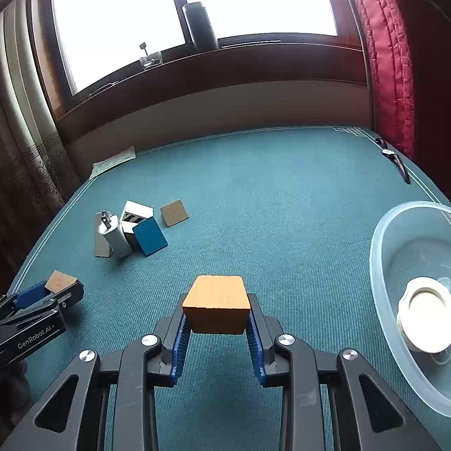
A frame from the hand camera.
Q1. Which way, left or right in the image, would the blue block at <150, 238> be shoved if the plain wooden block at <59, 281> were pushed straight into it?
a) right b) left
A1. a

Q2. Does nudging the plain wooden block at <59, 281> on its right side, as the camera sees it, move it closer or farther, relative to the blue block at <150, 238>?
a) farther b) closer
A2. a

